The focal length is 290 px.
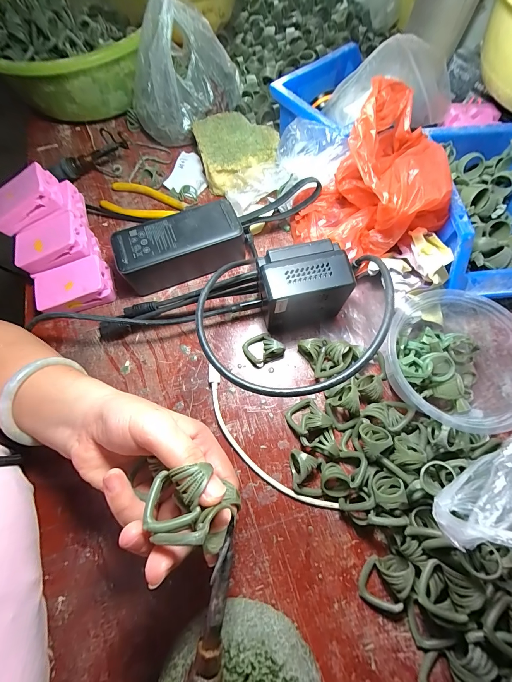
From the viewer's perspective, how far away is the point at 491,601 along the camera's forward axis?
7.70 inches

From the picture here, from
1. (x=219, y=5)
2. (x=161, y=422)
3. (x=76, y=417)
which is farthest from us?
(x=219, y=5)

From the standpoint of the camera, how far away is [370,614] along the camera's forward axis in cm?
22.1

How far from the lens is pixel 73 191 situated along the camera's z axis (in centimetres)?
31.6

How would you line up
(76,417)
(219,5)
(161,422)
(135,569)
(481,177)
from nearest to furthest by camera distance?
(161,422), (76,417), (135,569), (481,177), (219,5)

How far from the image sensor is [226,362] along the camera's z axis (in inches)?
11.42

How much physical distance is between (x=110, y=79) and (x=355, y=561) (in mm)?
586

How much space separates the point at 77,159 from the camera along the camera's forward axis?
35.0cm

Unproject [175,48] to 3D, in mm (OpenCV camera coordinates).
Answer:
(-108, -395, 366)

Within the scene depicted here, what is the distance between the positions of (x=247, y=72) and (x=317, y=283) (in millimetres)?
435

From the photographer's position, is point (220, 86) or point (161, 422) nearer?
point (161, 422)

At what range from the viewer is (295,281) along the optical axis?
23.6 centimetres

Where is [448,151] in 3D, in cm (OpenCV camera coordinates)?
(20.8, -20.5, 29.3)

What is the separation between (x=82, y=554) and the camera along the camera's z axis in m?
0.24

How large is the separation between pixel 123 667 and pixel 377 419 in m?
0.26

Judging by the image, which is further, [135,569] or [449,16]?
[449,16]

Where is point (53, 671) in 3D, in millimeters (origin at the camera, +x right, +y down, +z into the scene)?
(-144, 234, 218)

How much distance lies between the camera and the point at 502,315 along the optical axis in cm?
23.3

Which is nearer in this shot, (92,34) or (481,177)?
(481,177)

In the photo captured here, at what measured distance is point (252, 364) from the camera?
11.36 inches

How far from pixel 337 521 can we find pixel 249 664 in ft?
0.34

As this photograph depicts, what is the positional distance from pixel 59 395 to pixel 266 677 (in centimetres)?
22.5

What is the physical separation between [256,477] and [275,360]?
10.7 cm
